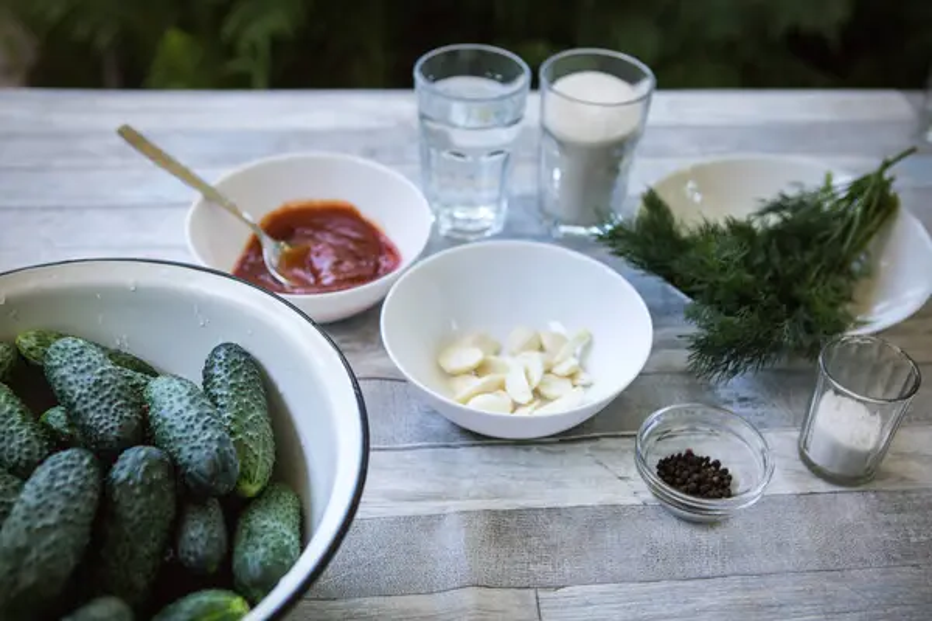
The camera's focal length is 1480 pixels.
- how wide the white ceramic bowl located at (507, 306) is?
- 16.2 centimeters
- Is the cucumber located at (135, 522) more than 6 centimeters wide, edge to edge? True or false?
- false
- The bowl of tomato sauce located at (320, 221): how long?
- 15.4 centimeters
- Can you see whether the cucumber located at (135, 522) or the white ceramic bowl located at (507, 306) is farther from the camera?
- the white ceramic bowl
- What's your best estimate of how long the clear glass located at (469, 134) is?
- 12.5 centimeters
